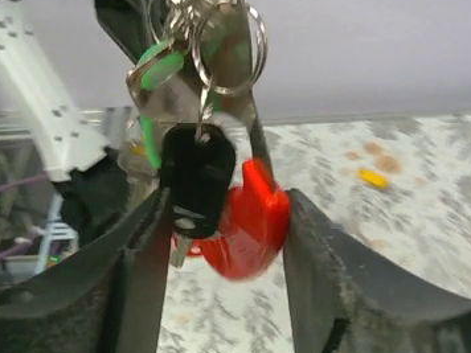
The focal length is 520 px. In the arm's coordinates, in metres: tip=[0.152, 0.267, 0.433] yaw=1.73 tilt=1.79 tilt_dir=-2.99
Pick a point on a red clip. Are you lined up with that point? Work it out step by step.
Red clip: at (249, 214)
Where the gripper would land if lowered straight down: (227, 198)
Offset right in the picture ≈ 0.006 m
Offset up in the picture ≈ -0.011 m
Picture right, in the arm's axes = (cos(yaw), sin(yaw)) = (cos(1.73), sin(1.73)) = (-0.159, 0.987)
Picture up, in the arm's axes = (-sin(yaw), cos(yaw)) = (-0.987, -0.159)
Move = offset right × picture right + offset up × picture up = 0.006 × (-0.159, 0.987) + (-0.011) × (-0.987, -0.159) = (0.010, 0.008) m
Target = tip + move = (0.152, 0.267) + (0.010, 0.008) = (0.162, 0.275) m
Length of the move = √(0.010² + 0.008²) = 0.013 m
Lined up (within 0.02 m)? 0.013 < 0.02, so yes
